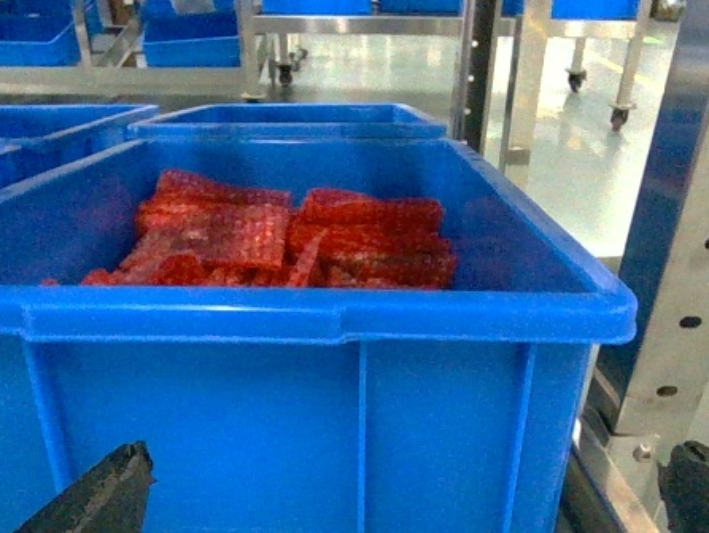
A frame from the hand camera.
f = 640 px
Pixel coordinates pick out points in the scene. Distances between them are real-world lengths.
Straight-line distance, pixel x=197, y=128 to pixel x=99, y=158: 154 mm.
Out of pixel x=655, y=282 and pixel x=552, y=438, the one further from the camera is pixel x=655, y=282.
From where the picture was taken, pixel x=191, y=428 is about 262 mm away.
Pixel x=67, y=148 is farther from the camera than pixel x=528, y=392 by 496 mm.
